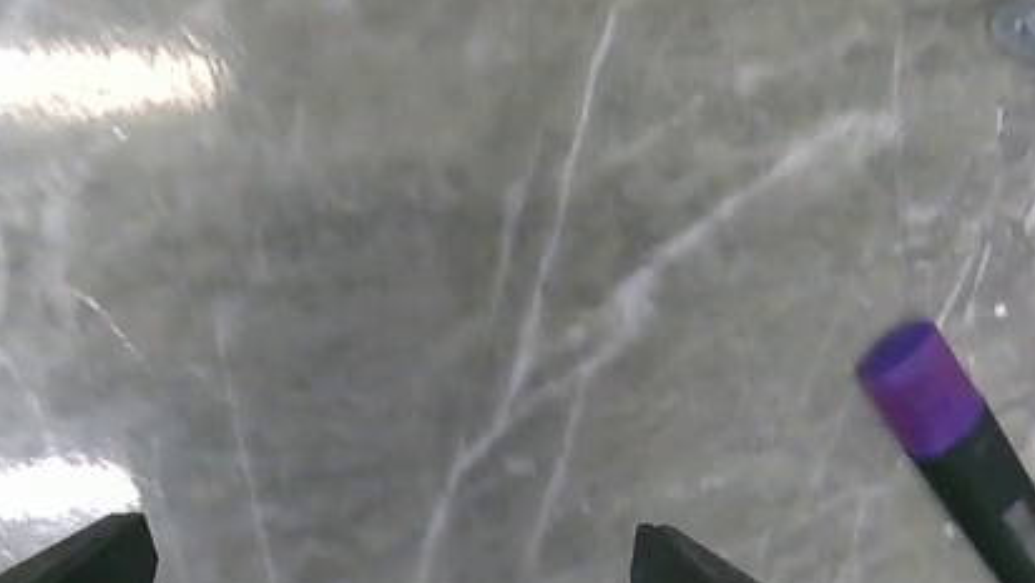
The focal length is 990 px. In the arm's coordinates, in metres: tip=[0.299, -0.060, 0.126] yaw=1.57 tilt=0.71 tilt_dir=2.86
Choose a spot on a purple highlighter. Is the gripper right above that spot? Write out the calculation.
Purple highlighter: at (920, 390)
Going straight down, the gripper lands at: (308, 404)
Offset right in the picture ~ 0.172 m
Offset up in the picture ~ 0.002 m
Picture right, in the arm's axes = (cos(yaw), sin(yaw)) = (cos(1.57), sin(1.57)) = (0.001, 1.000)
Picture up, in the arm's axes = (-sin(yaw), cos(yaw)) = (-1.000, 0.001)
Move = offset right * picture right + offset up * picture up = 0.172 * (0.001, 1.000) + 0.002 * (-1.000, 0.001) = (-0.002, 0.172) m
New position = tip + move = (0.299, -0.060) + (-0.002, 0.172) = (0.297, 0.112) m
Distance to move = sqrt((-0.002)**2 + 0.172**2) = 0.172 m
Lined up (within 0.02 m)? 0.172 >= 0.02, so no
